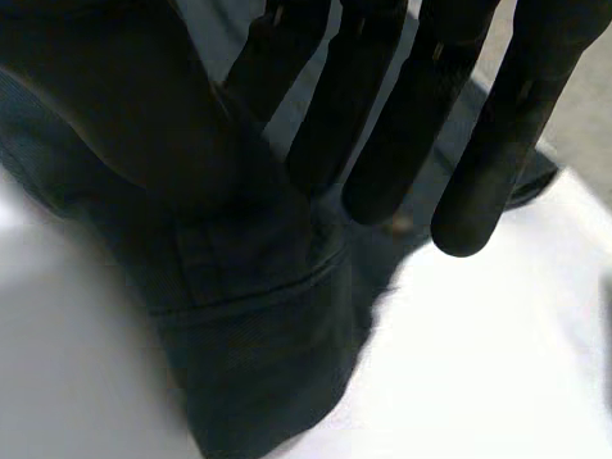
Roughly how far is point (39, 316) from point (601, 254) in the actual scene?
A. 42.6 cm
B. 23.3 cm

A

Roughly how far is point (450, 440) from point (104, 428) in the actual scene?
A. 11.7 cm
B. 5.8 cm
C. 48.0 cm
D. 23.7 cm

A

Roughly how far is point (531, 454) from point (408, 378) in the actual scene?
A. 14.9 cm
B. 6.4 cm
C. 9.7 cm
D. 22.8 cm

B

